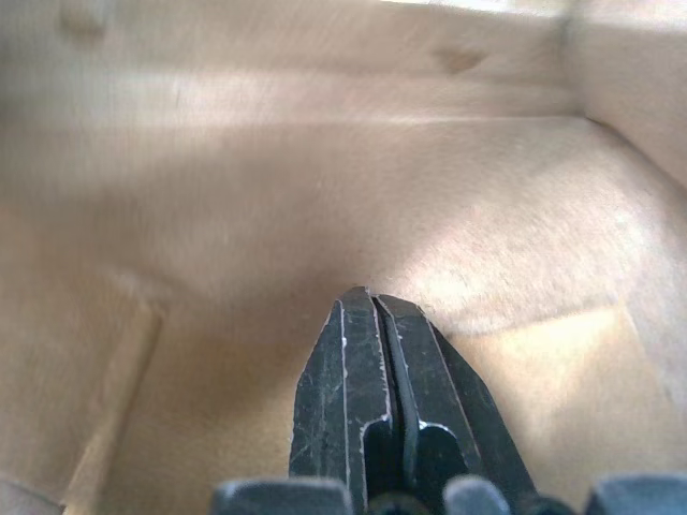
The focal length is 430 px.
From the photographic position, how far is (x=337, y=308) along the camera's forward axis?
82 millimetres

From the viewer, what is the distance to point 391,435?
61 mm

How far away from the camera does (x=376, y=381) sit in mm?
65

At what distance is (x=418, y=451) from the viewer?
0.062m

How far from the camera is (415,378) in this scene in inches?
2.61

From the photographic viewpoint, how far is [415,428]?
61 millimetres

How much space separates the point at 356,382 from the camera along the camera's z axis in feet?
0.213

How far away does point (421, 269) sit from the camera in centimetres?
10.7

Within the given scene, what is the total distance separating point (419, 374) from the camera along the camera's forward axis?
0.067 m

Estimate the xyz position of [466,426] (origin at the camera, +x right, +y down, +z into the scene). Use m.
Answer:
(0.019, 0.024, 0.061)

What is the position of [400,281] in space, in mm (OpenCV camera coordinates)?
(16, 6, 106)
